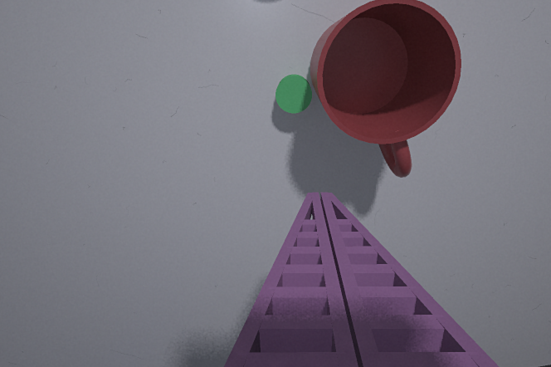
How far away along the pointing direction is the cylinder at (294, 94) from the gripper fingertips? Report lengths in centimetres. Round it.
12 cm
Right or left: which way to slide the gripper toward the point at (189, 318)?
left
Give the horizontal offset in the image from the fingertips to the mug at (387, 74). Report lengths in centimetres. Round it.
right: 6 cm
